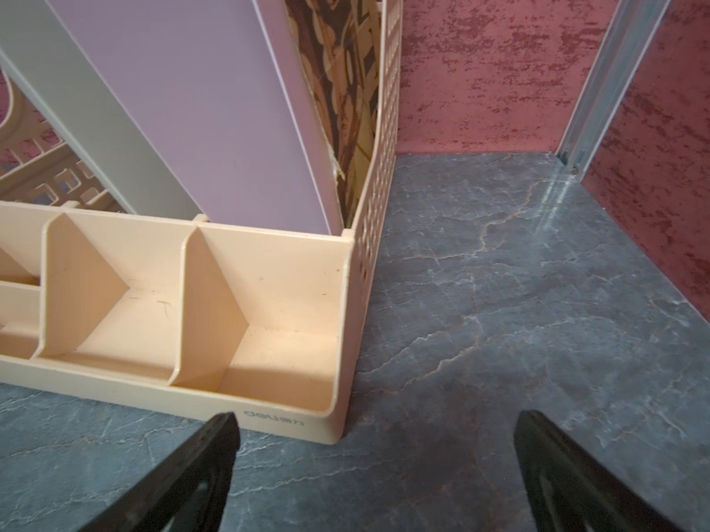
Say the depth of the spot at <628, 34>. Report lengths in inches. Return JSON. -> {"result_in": 12.3}
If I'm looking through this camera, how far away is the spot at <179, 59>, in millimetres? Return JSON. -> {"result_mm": 114}
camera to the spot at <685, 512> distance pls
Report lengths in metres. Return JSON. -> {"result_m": 0.141}
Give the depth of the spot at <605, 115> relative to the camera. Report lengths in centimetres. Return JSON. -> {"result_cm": 35.5}
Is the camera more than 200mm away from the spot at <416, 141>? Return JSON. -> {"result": true}
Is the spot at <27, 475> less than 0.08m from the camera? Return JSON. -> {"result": false}
